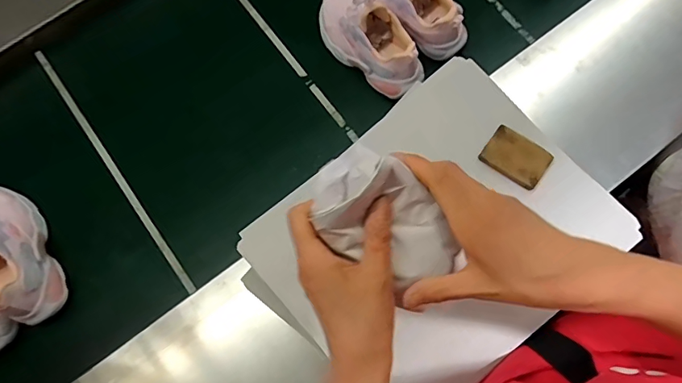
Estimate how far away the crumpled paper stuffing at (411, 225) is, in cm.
31.5
